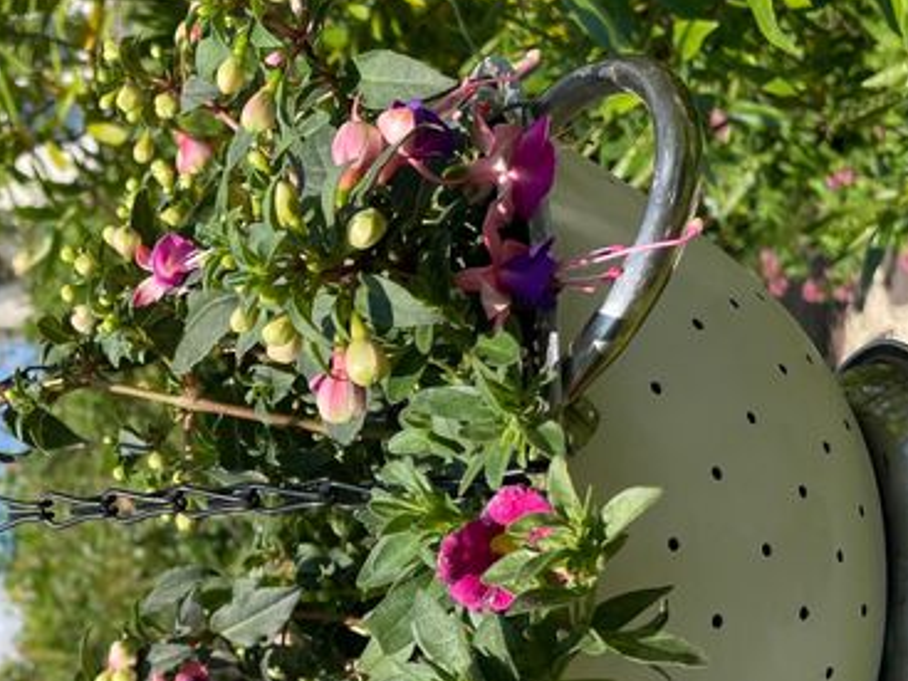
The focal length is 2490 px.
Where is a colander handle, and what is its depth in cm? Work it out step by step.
Location: (656, 211)
Edges: (572, 402), (646, 60)
Size in pixels = sqrt((646 - 572)**2 + (402 - 60)**2) = 350 px
Physical size ~ 10.3 cm
Depth = focal length * physical size / size in pixels = 2490 * 10.3 / 350 = 73.3 cm
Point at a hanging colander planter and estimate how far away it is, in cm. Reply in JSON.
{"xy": [760, 560], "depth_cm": 77.7}
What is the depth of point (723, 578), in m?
0.768
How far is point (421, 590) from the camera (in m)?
0.731
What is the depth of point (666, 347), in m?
0.783
